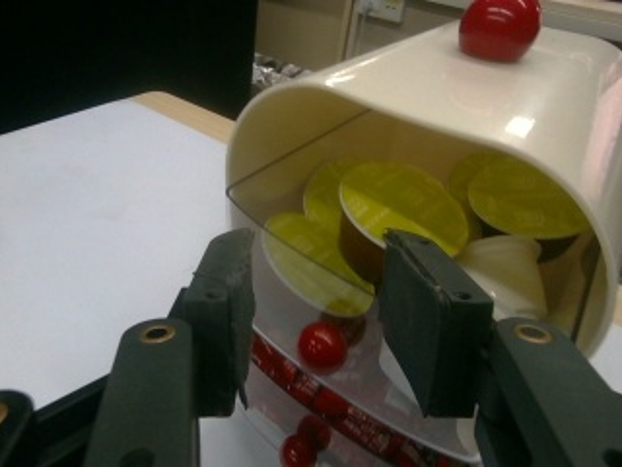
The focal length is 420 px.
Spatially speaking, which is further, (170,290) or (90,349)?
(170,290)

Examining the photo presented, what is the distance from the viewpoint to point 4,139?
0.469 m

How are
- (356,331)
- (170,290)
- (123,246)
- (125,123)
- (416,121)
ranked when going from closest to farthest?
(416,121), (356,331), (170,290), (123,246), (125,123)

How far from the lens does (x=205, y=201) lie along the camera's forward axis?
0.426 m

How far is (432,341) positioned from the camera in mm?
77

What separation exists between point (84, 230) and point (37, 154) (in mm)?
159

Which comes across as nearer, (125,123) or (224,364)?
(224,364)

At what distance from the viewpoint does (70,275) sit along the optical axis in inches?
12.81

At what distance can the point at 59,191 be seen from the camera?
0.407 meters

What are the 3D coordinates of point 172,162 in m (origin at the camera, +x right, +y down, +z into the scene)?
(-0.160, -0.081, 0.474)

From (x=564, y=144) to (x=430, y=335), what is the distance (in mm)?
68

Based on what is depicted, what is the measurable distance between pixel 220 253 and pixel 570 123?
0.337 feet

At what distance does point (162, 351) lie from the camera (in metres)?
0.063

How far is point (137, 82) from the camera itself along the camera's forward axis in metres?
1.103

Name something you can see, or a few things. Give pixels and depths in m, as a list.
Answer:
- small red knob [319, 345]: 0.132 m

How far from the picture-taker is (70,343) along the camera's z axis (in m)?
0.278

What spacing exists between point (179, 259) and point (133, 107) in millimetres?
319

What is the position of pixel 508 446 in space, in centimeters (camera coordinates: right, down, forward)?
(3.1, 3.4, 6.9)
